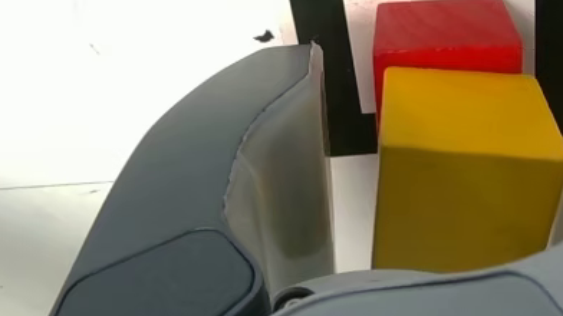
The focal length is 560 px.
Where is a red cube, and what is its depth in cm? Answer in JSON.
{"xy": [438, 33], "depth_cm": 15.8}
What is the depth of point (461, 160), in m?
0.117
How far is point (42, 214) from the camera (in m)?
0.254
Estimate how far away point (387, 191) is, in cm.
12.4
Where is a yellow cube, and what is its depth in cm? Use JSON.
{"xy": [473, 152], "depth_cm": 11.6}
